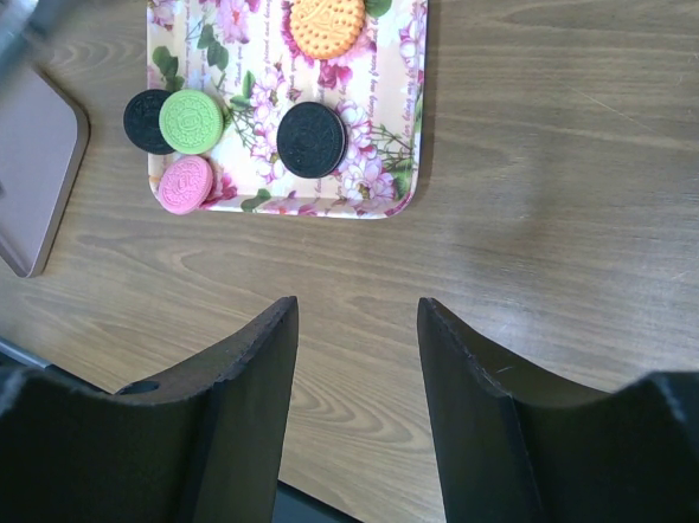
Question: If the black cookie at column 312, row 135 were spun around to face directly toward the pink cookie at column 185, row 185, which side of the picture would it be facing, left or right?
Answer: left

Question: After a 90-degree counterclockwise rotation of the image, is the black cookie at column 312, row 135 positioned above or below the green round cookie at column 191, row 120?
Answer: above

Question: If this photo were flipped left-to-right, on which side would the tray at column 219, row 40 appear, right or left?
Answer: right

